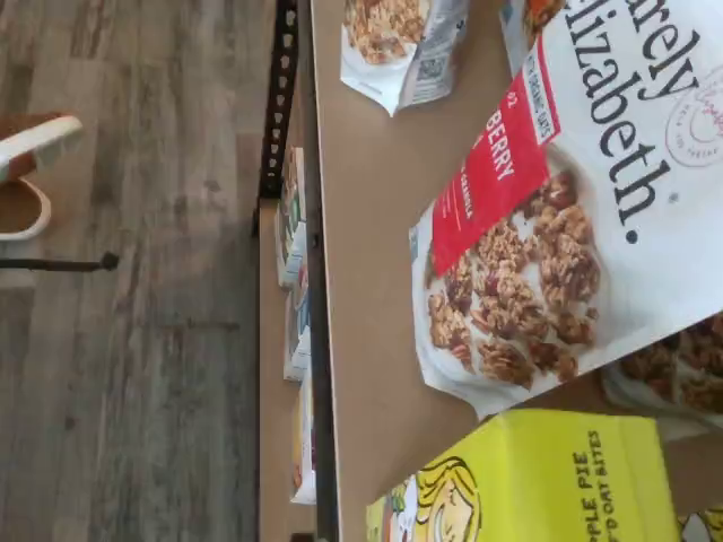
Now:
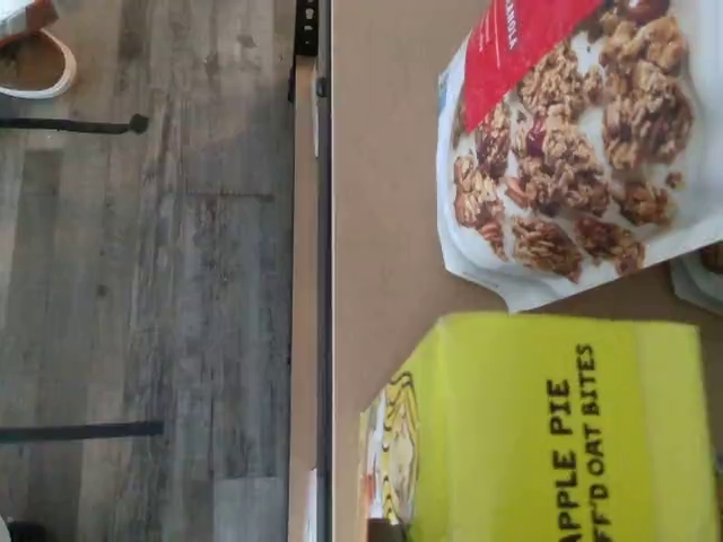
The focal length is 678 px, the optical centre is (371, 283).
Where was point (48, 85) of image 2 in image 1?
[23, 228]
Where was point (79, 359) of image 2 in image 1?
[45, 494]
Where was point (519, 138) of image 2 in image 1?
[479, 282]
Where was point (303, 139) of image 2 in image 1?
[267, 272]
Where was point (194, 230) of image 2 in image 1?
[162, 360]
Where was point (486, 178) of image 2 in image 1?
[455, 311]
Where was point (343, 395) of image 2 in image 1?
[348, 492]
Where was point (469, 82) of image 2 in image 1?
[436, 240]
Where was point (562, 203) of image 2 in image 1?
[514, 330]
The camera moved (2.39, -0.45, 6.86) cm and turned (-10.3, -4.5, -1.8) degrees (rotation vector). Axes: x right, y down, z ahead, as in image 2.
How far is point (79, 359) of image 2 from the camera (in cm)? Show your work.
In image 1: (45, 494)
Lens distortion: small
Corrected for the turn = (45, 494) rotated by (10.3, 4.5, 1.8) degrees = (115, 353)
Parallax in x = 115 − 79 = 36 px
Pixels from centre = 115 − 371 = -256 px
Depth = (focal length × move right − pixels from centre × move ahead) / parallax = (678 × 2.39 − (-256) × 6.86) / 36 = (1620.42 − (-1756.16)) / 36 = 3376.58 / 36 = 93.8 cm
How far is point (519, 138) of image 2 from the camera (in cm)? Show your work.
In image 1: (479, 282)
Lens distortion: small
Corrected for the turn = (479, 282) rotated by (10.3, 4.5, 1.8) degrees = (539, 162)
Parallax in y = 162 − 138 = 24 px
Pixels from centre = 162 − 283 = -121 px
Depth = (focal length × move down − pixels from centre × move ahead) / parallax = (678 × (-0.45) − (-121) × 6.86) / 24 = (-305.1 − (-830.06)) / 24 = 524.96 / 24 = 21.9 cm
